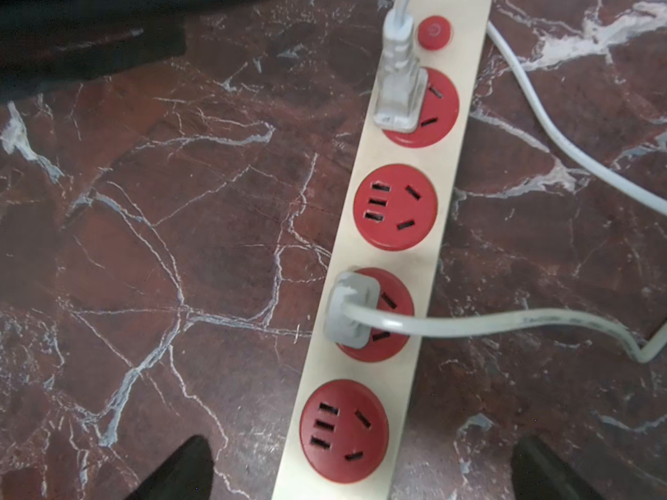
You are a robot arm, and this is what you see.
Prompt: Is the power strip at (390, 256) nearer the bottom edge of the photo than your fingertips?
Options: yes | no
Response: no

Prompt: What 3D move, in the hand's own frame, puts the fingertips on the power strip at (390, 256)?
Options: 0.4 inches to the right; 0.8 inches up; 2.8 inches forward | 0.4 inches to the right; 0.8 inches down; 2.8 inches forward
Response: 0.4 inches to the right; 0.8 inches up; 2.8 inches forward

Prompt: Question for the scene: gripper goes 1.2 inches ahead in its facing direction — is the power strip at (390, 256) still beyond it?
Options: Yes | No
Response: Yes

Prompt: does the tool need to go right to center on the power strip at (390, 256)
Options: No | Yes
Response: Yes

